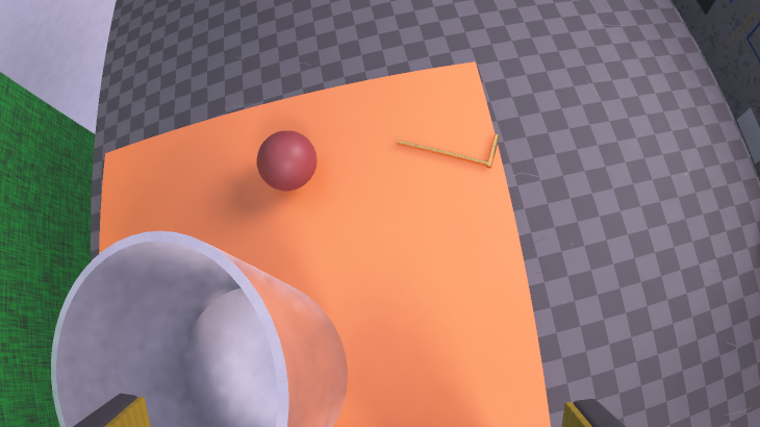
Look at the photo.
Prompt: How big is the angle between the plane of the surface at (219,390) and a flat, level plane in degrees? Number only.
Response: 0

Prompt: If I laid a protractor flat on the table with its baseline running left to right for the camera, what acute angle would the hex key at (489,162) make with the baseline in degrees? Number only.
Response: 18

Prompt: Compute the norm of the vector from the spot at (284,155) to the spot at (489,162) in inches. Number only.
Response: 5.5

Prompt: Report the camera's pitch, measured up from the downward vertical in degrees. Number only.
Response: 18

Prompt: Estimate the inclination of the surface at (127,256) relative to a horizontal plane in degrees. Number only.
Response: 88

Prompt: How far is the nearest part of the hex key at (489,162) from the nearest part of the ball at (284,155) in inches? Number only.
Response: 2.3

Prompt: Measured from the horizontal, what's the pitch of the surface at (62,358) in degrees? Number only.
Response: 88

